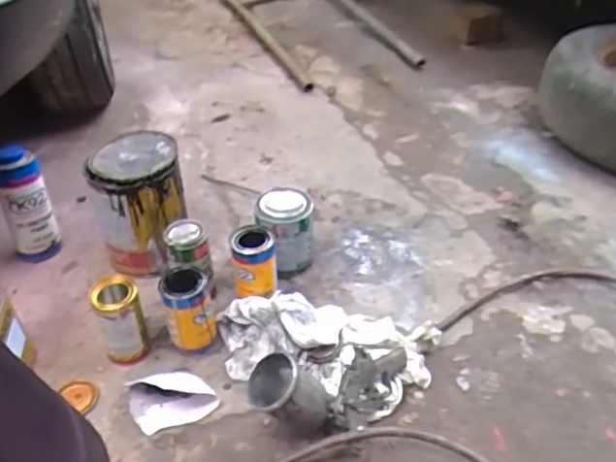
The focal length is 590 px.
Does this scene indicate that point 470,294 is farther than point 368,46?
No

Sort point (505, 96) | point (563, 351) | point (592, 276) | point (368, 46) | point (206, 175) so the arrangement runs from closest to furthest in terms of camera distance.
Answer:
point (563, 351)
point (592, 276)
point (206, 175)
point (505, 96)
point (368, 46)

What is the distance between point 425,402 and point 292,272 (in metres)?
0.325

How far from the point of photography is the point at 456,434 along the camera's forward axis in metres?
0.816

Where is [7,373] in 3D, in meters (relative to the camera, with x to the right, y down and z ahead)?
(-0.137, 0.065, 0.266)

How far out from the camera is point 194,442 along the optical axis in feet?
2.680

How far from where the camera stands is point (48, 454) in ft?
0.870

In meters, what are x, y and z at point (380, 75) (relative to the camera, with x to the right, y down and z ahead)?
(0.196, -0.421, 1.612)

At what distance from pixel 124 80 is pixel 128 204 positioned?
0.998m

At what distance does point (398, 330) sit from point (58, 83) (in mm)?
1006

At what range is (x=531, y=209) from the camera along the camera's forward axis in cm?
120.0

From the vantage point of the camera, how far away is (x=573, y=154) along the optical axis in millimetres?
1370

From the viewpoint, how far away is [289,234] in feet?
3.284

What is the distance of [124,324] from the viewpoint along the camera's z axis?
0.869 metres

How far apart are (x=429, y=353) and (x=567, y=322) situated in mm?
240

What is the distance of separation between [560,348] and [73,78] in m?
1.194

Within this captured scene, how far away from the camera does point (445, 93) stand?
1805 mm

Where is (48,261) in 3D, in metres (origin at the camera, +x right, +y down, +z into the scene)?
(-0.490, 0.058, 1.101)

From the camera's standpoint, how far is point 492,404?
87.1 centimetres

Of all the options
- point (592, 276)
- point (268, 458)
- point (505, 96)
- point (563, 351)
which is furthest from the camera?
point (505, 96)

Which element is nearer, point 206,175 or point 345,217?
point 345,217

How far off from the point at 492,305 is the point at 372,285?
0.659 feet

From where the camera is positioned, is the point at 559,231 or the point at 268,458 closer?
the point at 268,458
